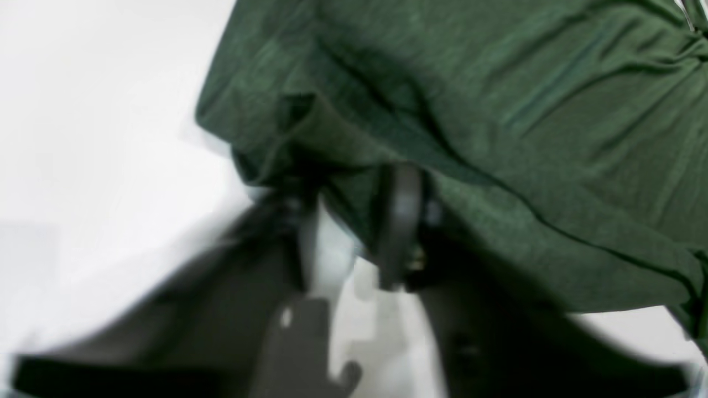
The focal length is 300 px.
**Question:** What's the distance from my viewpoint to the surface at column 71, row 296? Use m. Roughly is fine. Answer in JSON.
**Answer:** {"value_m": 0.09}

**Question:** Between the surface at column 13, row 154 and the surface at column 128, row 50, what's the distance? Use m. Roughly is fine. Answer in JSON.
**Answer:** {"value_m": 0.05}

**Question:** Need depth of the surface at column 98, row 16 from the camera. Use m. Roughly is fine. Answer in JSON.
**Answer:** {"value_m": 0.09}

